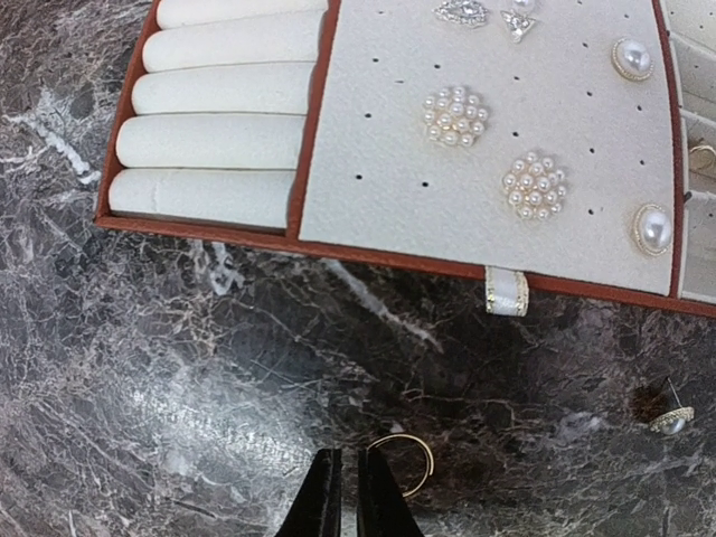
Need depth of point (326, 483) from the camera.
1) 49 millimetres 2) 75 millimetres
2
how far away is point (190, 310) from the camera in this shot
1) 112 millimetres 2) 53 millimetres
1
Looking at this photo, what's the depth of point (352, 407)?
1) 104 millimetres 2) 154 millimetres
1
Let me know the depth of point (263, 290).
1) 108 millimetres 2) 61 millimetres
1
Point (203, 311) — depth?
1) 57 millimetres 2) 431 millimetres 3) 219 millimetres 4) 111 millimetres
4
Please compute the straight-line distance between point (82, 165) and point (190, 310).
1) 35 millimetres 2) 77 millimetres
2
